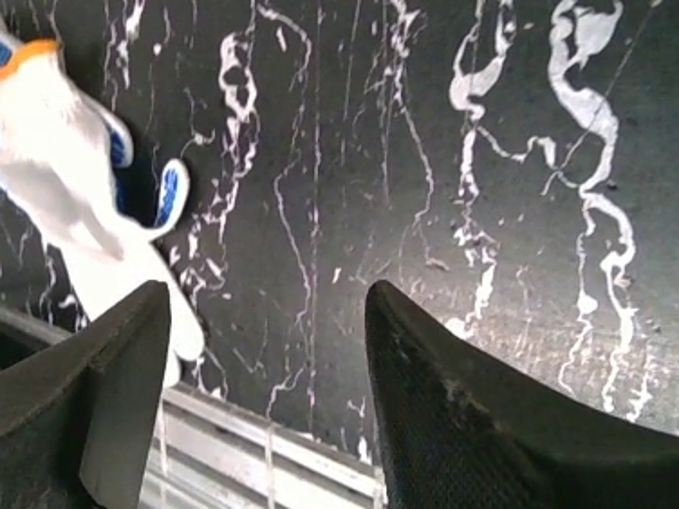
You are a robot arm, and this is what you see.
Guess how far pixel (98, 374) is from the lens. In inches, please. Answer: 3.5 in.
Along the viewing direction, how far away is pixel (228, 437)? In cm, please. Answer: 41.0 cm.
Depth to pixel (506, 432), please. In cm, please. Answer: 7.2 cm.
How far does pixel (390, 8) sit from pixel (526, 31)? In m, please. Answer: 0.059 m.
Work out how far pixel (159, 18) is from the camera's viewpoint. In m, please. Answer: 0.374 m.
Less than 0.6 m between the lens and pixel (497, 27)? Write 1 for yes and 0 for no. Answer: 1
